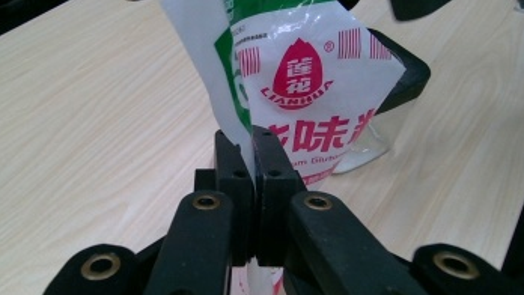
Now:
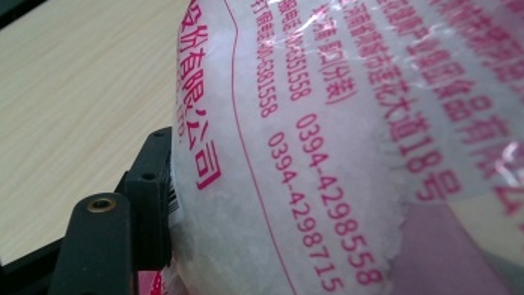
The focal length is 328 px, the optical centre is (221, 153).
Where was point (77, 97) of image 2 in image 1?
[48, 119]
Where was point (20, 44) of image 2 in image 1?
out of view
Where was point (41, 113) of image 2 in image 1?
[15, 131]
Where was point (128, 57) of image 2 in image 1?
[93, 88]
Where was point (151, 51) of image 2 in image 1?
[112, 85]
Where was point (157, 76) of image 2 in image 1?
[117, 106]
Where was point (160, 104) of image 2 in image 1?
[119, 129]
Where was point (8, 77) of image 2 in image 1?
out of view
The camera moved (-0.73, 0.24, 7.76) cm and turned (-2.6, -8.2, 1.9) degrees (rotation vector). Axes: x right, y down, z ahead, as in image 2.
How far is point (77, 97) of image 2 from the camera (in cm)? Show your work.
Match in image 1: (48, 119)
Lens distortion: small
Corrected for the turn = (48, 119) rotated by (2.6, 8.2, -1.9) degrees = (102, 111)
Shift in x = 102 - 77 = 25 px
Pixels from centre = 102 - 221 = -119 px
Depth = (focal length * move right - pixels from centre * move ahead) / shift = (328 * (-0.73) - (-119) * 7.76) / 25 = (-239.44 - (-923.44)) / 25 = 684 / 25 = 27.4 cm
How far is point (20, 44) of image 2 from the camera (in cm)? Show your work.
Match in image 1: out of view, so can't triangulate
Depth by eye ~ 36.6 cm
